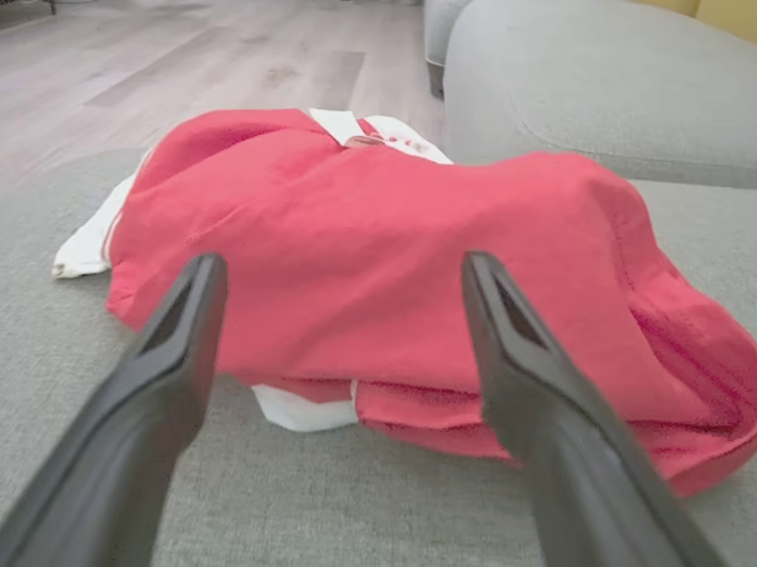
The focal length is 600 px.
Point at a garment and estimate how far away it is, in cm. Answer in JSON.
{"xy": [402, 270], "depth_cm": 19.1}
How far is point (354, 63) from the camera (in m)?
2.186
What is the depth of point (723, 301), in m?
0.287
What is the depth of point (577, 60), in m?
0.823
